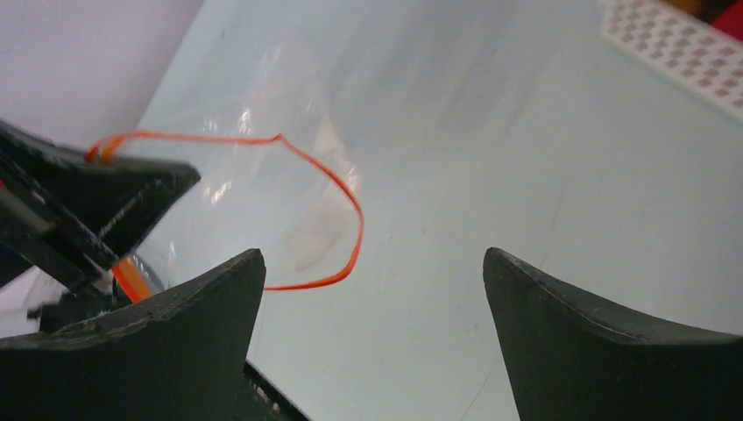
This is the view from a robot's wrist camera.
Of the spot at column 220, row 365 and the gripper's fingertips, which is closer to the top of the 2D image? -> the gripper's fingertips
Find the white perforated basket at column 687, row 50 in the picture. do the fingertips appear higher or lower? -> lower
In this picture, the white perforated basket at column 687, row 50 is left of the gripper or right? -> right
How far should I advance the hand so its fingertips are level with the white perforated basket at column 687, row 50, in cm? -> 23.4
